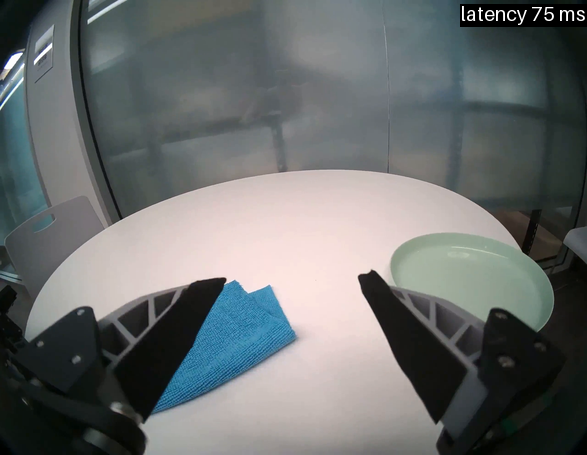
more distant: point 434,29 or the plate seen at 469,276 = point 434,29
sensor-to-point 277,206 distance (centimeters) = 53.7
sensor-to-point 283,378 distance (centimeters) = 17.1
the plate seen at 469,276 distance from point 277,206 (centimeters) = 39.9
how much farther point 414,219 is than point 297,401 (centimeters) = 23.7
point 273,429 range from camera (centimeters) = 13.5
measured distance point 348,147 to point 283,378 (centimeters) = 88.0
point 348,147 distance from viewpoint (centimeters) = 89.6
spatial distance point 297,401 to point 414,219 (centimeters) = 35.2
